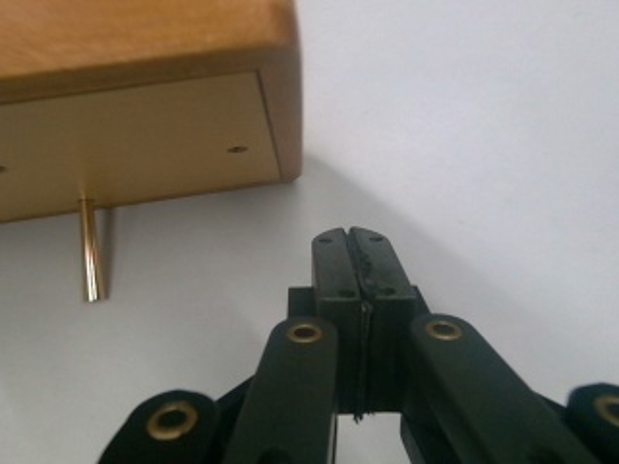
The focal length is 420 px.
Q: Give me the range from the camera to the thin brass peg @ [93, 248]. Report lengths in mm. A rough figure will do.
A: 174 mm
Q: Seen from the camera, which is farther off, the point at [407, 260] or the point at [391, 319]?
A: the point at [407, 260]
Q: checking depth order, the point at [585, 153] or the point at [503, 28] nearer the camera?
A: the point at [585, 153]
